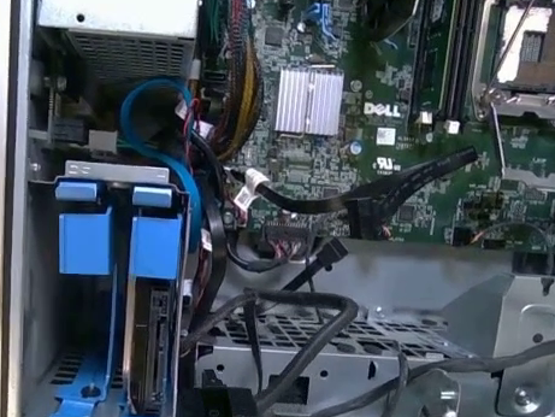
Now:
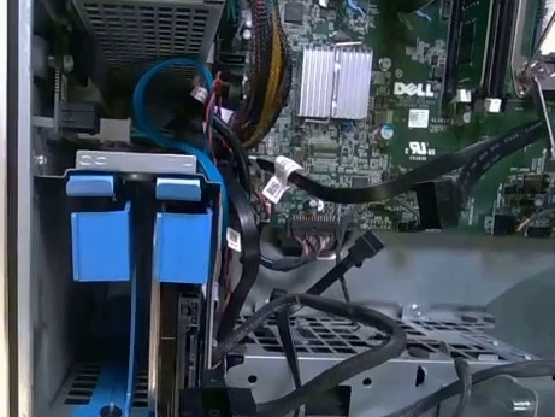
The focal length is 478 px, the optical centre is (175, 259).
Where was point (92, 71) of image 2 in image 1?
[83, 89]
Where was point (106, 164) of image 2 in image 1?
[91, 173]
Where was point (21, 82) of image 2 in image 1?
[19, 99]
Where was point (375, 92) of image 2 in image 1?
[346, 111]
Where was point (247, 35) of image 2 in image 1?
[229, 56]
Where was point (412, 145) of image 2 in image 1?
[379, 160]
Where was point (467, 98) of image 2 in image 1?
[429, 120]
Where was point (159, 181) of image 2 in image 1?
[136, 189]
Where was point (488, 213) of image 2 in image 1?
[448, 225]
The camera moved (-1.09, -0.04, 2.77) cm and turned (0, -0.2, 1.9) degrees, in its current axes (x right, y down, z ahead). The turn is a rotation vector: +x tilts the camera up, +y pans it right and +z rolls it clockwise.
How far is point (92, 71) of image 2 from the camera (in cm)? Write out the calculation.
Same point in image 1: (83, 89)
Lens distortion: small
Corrected for the turn = (83, 89) rotated by (0, 0.2, -1.9) degrees = (79, 92)
Shift in y = 92 − 71 = 21 px
Pixels from centre = 92 − 259 = -167 px
Depth = (focal length × move down − pixels from centre × move ahead) ÷ shift = (478 × (-0.04) − (-167) × 2.77) ÷ 21 = (-19.12 − (-462.59)) ÷ 21 = 443.47 ÷ 21 = 21.1 cm
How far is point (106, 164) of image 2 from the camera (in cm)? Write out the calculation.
Same point in image 1: (91, 173)
Lens distortion: small
Corrected for the turn = (91, 173) rotated by (0, 0.2, -1.9) degrees = (90, 176)
Shift in x = 90 − 106 = -16 px
Pixels from centre = 90 − 175 = -85 px
Depth = (focal length × move right − pixels from centre × move ahead) ÷ shift = (478 × (-1.09) − (-85) × 2.77) ÷ (-16) = (-521.02 − (-235.45)) ÷ (-16) = -285.57 ÷ (-16) = 17.8 cm
